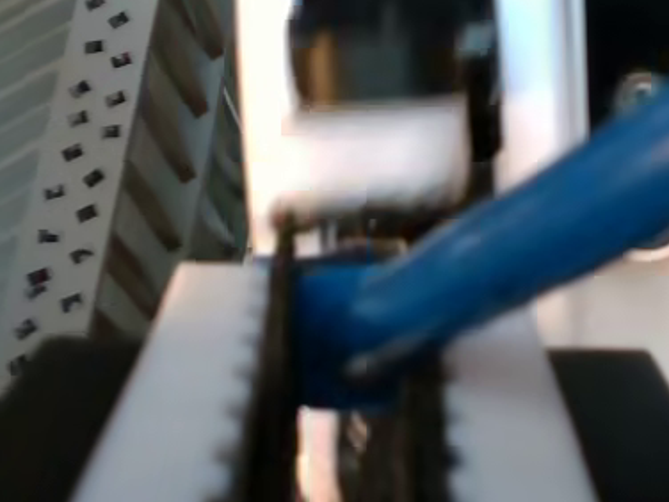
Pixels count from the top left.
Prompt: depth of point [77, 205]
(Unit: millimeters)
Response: 2935mm

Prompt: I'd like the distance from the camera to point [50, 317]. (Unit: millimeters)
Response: 2848mm

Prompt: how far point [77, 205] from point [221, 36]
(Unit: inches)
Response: 38.7in

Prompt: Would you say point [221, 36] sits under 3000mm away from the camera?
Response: no

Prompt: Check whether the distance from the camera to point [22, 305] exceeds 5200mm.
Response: no

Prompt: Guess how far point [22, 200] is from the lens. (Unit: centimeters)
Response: 306.3cm

